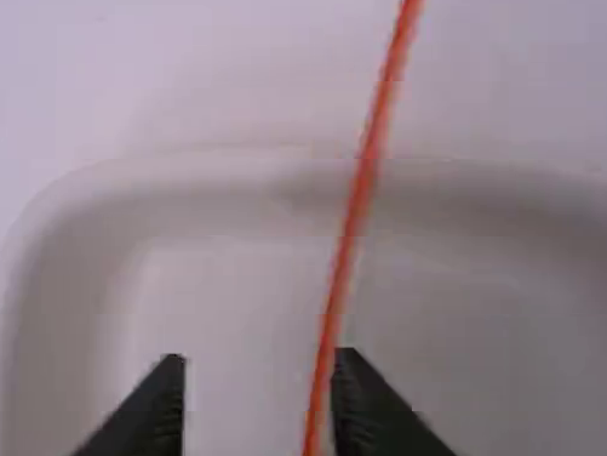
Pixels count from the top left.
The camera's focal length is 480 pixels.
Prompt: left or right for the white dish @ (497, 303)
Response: Going by the photo, right.

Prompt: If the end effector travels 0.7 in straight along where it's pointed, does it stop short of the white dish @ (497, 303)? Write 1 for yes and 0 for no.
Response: 1

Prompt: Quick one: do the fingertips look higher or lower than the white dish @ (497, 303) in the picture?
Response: The fingertips are lower in the picture.

